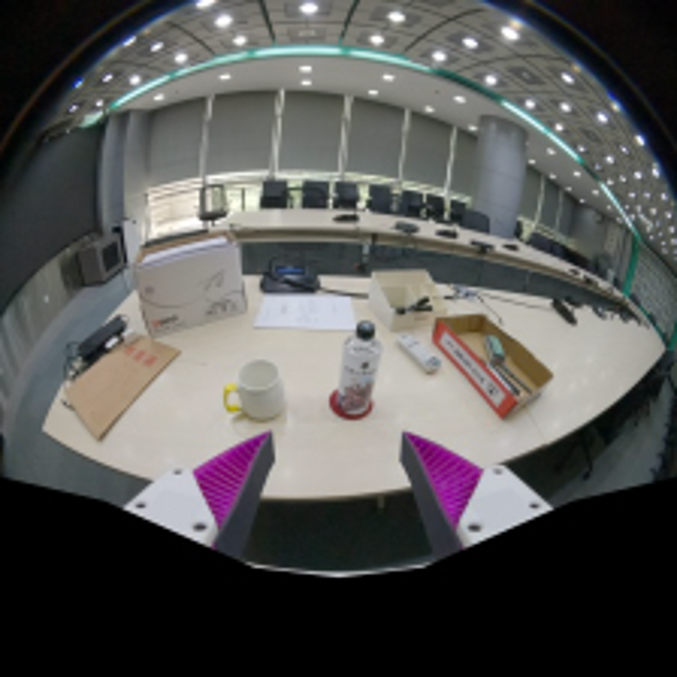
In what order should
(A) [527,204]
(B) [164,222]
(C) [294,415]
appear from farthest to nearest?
(A) [527,204] → (B) [164,222] → (C) [294,415]

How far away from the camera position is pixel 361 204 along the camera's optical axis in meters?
5.136

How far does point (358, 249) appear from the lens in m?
2.500

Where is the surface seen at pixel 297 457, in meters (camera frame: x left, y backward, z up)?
(0.072, -0.413, -0.205)

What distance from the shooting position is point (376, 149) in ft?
14.659

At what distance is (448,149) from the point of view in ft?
15.358

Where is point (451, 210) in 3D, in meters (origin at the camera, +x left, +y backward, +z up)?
(-2.769, -5.584, 3.150)

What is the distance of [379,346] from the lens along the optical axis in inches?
16.81

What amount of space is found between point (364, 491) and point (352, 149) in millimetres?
5711

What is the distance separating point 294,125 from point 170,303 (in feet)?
16.660

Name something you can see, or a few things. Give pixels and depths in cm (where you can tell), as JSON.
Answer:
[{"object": "white mug", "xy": [261, 391], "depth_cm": 42.4}, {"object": "open cardboard box", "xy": [491, 358], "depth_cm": 66.2}, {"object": "clear plastic water bottle", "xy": [358, 370]}, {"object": "pale rounded table", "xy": [364, 439], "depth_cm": 45.6}]

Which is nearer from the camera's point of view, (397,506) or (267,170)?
(397,506)

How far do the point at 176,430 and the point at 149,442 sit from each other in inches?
2.67

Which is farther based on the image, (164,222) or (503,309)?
(164,222)

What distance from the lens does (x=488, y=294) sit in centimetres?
110.7

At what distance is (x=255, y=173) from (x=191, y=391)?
5.042 m

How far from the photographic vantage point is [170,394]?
1.573ft

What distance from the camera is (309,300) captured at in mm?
861
